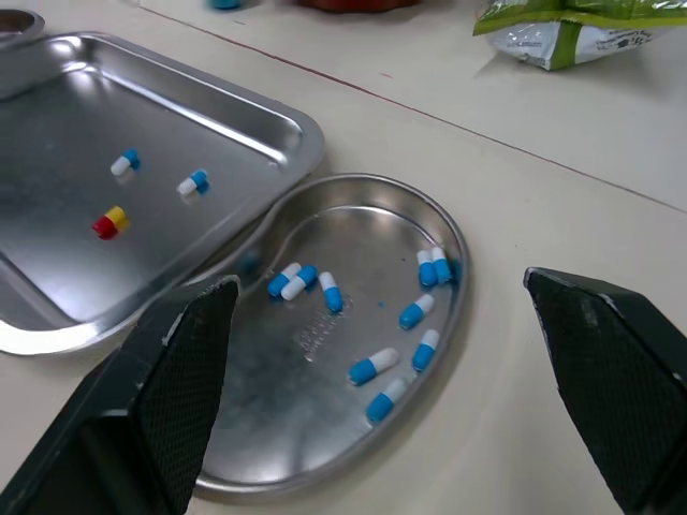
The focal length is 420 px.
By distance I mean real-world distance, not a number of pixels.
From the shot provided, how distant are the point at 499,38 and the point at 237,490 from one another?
0.36 metres

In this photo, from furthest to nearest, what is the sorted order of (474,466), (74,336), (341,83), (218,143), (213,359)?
(341,83)
(218,143)
(74,336)
(474,466)
(213,359)

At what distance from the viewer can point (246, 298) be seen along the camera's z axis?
0.21 meters

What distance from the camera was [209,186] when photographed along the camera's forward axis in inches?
10.66

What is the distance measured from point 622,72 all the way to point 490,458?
344 millimetres

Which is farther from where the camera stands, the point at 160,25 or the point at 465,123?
the point at 160,25

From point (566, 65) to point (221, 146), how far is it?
284 mm

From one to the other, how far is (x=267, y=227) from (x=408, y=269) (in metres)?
0.08

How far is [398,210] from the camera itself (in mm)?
235

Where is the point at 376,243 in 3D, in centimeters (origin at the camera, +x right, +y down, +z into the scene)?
(1.8, -0.8, 23.3)

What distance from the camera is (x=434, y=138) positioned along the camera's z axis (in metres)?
0.29

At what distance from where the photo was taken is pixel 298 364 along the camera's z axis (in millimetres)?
189

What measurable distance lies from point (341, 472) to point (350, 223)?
13.1 cm

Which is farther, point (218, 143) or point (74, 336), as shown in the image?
point (218, 143)

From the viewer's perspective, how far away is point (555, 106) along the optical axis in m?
0.32

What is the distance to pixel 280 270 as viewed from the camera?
8.74 inches

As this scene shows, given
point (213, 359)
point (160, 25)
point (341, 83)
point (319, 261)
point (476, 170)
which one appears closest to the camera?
point (213, 359)

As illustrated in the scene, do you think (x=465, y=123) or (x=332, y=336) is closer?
(x=332, y=336)

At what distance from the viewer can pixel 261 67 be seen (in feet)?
1.20

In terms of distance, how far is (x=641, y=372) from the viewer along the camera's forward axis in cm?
6.4

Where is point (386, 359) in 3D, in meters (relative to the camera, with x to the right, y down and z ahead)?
(0.019, 0.045, 0.186)

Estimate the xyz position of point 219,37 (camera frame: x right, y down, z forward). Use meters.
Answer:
(-0.123, -0.219, 0.412)
